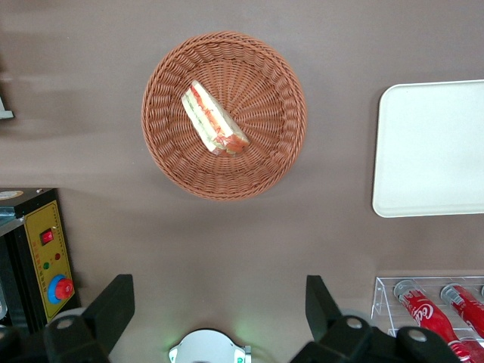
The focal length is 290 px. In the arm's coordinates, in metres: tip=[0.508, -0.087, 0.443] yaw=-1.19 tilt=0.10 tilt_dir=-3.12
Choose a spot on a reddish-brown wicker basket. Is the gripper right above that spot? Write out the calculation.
Reddish-brown wicker basket: pixel (246, 75)
Going straight down, the gripper lands at: (243, 156)
Gap right in the picture ≈ 0.006 m
Gap up in the picture ≈ 0.150 m
Picture right, in the arm's axes = (cos(yaw), sin(yaw)) = (cos(-1.19), sin(-1.19)) = (0.372, -0.928)
Picture up, in the arm's axes = (-sin(yaw), cos(yaw)) = (0.928, 0.372)
Move = gap right × picture right + gap up × picture up = 0.006 × (0.372, -0.928) + 0.150 × (0.928, 0.372) = (0.141, 0.050) m
New position = tip + move = (0.508, -0.087) + (0.141, 0.050) = (0.649, -0.037) m
Length of the move = √(0.141² + 0.050²) = 0.150 m
Lined up (within 0.02 m)? 0.150 ≥ 0.02, so no
